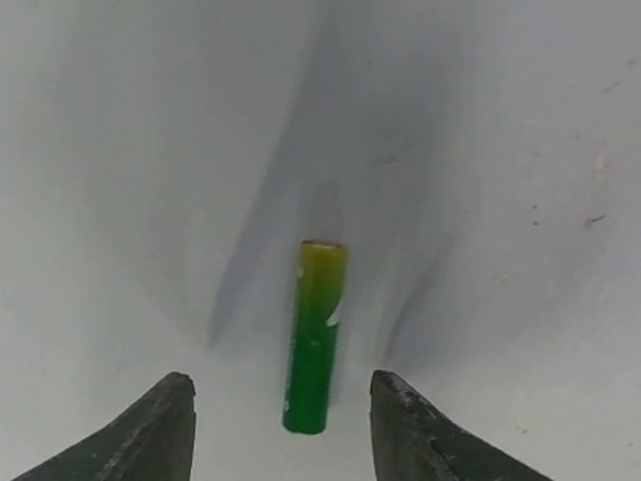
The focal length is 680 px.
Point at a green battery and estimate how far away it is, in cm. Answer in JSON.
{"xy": [321, 258], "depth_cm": 14.6}
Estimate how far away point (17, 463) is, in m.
0.18
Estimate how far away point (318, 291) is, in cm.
14.7
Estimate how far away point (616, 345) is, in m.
0.14
